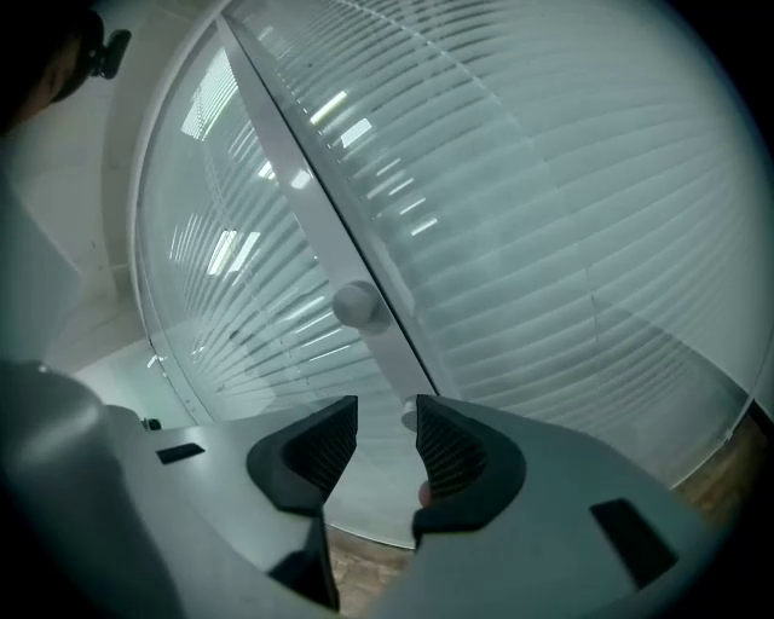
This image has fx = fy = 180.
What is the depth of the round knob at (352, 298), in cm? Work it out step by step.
True size ≈ 2.8 cm
Opposite edges: (341, 287), (371, 318)
Size in the image = sqrt((371 - 341)^2 + (318 - 287)^2) = 43 px
Distance = focal length * true size / size in the image = 180 * 2.8 / 43 = 11.7 cm
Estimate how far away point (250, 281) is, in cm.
20.7
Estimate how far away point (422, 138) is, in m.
0.10
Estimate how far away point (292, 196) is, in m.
0.12
